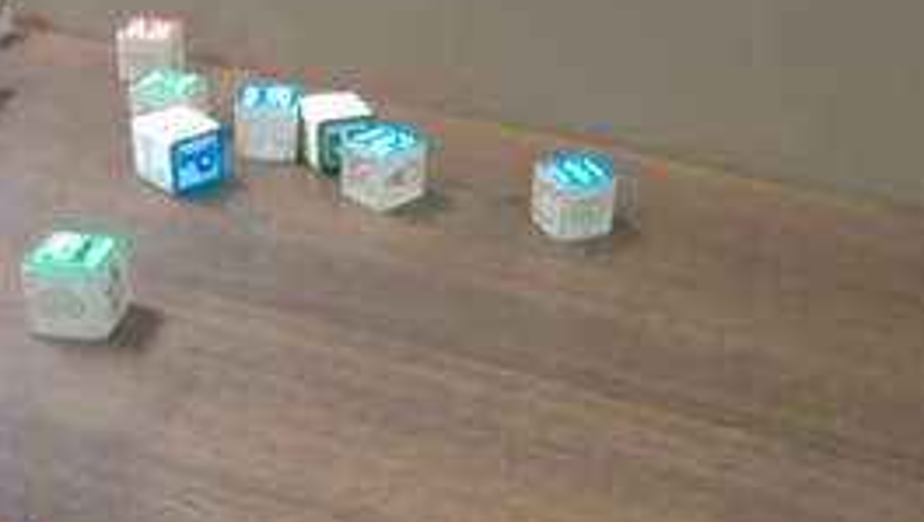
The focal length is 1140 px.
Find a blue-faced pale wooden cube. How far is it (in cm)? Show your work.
Location: (173, 134)
Endpoints: (134, 156), (221, 145)
Span in the image = √((221 − 134)² + (156 − 145)²) = 88 px
Actual span ≈ 4.1 cm
Distance = focal length × actual span ÷ span in the image = 1140 × 4.1 ÷ 88 = 53.1 cm
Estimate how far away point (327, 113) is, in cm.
57.7
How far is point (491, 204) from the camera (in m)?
0.576
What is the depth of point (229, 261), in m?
0.499
